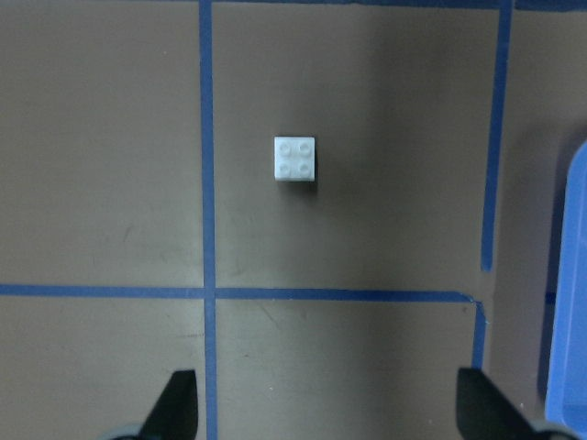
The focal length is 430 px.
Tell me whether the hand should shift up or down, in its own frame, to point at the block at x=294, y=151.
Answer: up
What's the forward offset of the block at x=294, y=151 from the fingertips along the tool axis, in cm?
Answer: 19.1 centimeters
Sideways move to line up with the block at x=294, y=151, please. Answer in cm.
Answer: 1.5 centimeters to the left
